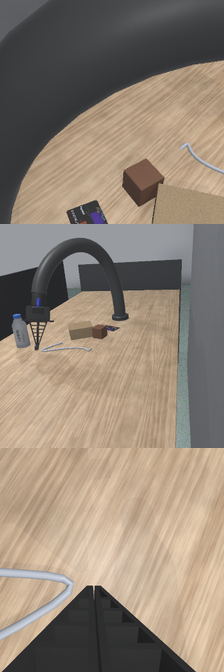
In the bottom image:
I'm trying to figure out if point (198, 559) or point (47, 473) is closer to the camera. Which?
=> Point (47, 473).
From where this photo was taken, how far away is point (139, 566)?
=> 17.5 centimetres.
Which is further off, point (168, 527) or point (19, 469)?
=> Point (168, 527).
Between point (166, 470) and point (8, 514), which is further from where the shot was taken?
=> Point (166, 470).
